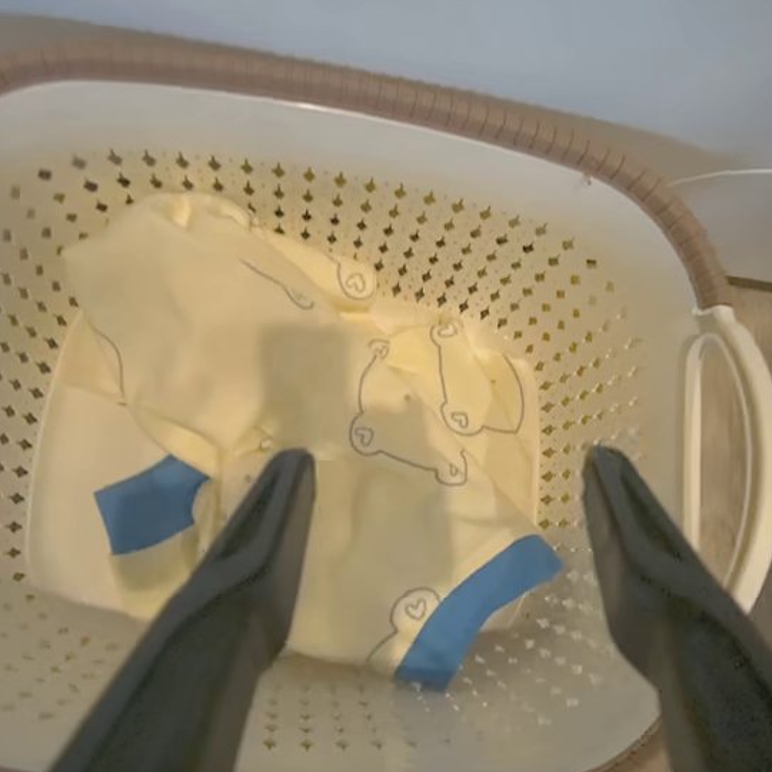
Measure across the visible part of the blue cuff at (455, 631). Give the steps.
Actual span ≈ 8.3 cm
Endpoints: (408, 680), (544, 541)
Apparent span = √((544 - 408)² + (680 - 541)²) = 194 px
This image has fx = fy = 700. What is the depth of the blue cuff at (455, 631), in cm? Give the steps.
Distance from the camera = focal length · actual span / apparent span = 700 · 8.3 / 194 = 29.9 cm
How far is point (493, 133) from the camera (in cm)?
25.3
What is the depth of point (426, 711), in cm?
27.3
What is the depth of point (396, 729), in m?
0.255
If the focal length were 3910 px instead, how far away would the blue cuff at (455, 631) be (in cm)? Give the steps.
Distance from the camera = focal length · actual span / apparent span = 3910 · 8.3 / 194 = 167.3 cm
